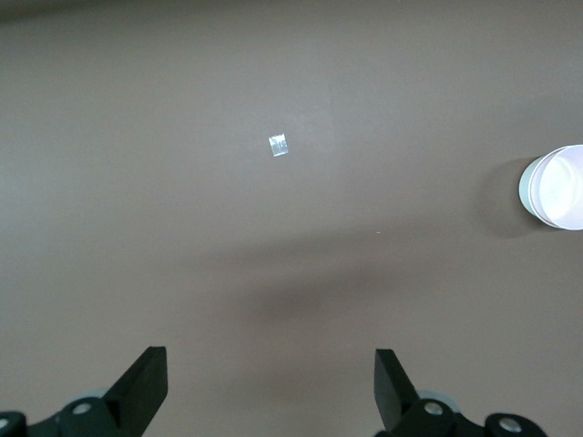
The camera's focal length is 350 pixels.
Suppose you drive the end effector forward by 20 centimeters. Would you still come up short of the small pale scrap at <278, 143>?
1. No
2. Yes
2.
